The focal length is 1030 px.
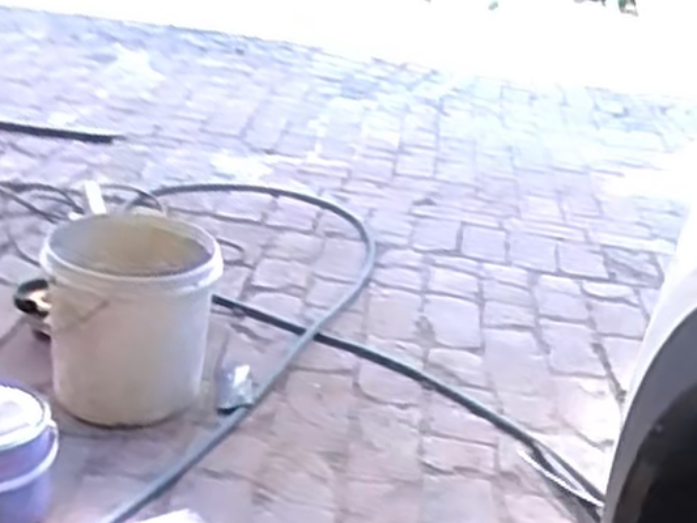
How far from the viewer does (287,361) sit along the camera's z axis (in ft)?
6.008

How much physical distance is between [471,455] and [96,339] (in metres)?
0.597

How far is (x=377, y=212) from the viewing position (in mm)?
2528

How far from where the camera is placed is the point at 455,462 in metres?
1.590

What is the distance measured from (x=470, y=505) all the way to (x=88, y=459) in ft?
1.810

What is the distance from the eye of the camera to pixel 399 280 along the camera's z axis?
7.138 ft

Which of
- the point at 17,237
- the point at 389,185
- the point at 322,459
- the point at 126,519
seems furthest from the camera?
the point at 389,185

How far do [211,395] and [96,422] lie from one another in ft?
0.595

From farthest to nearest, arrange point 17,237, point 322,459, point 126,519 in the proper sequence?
point 17,237 → point 322,459 → point 126,519

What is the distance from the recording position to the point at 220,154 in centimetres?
279.7

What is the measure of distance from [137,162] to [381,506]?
149.9cm

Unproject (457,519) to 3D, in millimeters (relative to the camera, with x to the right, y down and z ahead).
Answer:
(156, 372, 1467)

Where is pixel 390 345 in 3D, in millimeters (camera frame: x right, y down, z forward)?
(79, 158, 1924)

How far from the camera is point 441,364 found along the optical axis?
6.205ft

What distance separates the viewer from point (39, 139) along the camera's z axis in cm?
275.9

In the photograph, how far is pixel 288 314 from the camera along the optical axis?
6.503 ft

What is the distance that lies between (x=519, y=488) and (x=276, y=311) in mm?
641

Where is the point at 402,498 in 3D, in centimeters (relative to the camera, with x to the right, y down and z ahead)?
(7.8, 34.7, 149.7)

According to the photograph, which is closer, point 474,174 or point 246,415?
point 246,415

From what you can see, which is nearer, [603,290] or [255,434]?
[255,434]

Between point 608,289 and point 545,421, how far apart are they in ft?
1.892

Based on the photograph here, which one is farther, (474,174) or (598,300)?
(474,174)

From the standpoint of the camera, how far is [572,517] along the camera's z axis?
4.875ft
